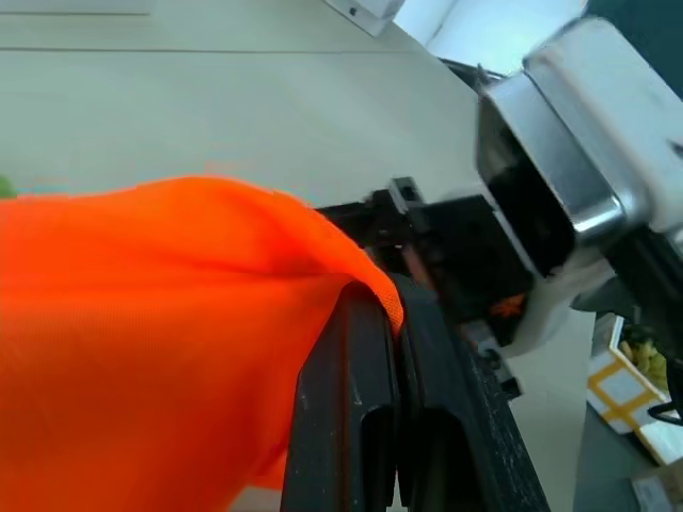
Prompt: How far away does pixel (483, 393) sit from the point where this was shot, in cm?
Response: Pixel (483, 393) sits about 6.4cm away.

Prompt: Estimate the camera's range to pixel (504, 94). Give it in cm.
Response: The depth is 9.6cm.

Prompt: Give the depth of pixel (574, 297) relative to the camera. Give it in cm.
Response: The depth is 13.4cm.

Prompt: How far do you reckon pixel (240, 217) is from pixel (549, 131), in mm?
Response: 74mm or so.

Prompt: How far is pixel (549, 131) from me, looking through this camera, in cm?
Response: 8.9cm or so.

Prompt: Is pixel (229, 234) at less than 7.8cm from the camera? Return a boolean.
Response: false

